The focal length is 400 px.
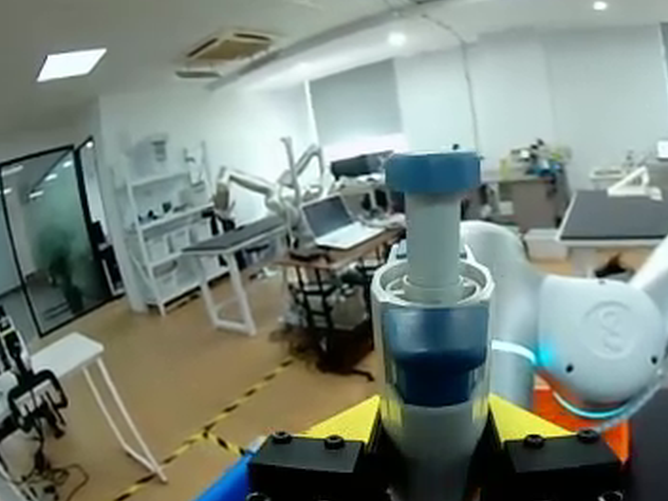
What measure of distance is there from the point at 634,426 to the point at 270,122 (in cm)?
620.7

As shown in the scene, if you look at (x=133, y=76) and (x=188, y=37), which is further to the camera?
(x=133, y=76)

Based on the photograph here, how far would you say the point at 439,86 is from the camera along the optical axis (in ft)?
16.55

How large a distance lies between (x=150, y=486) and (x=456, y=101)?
526.5cm

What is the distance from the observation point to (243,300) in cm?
320.2

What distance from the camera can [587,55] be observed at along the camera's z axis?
12.384ft

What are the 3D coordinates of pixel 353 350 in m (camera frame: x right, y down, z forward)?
(0.118, 0.655, 2.607)

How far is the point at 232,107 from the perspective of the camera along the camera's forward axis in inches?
217.77

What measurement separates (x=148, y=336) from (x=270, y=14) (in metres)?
3.20

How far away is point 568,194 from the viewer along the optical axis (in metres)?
3.90

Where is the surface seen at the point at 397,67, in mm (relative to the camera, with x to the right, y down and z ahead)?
(810, -2626, 5312)

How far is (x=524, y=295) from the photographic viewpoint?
0.29 meters

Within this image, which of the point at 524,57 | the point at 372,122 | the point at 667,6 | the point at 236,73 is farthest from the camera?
the point at 372,122

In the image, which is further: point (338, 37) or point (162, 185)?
point (162, 185)

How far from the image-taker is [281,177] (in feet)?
11.68

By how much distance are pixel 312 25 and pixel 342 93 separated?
7.460ft

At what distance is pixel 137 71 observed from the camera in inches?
146.77
